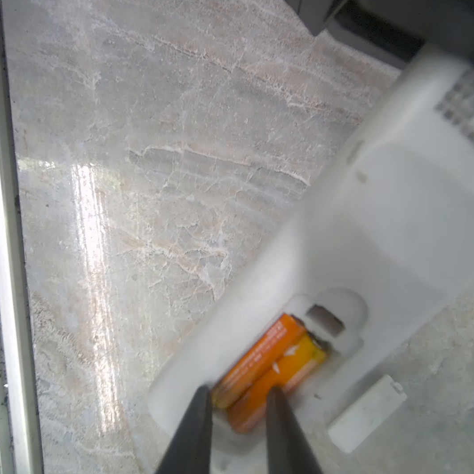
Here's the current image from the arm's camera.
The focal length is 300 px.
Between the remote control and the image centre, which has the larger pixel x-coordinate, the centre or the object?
the object
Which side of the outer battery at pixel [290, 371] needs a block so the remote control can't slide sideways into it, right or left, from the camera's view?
right
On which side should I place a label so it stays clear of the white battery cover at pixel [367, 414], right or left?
left
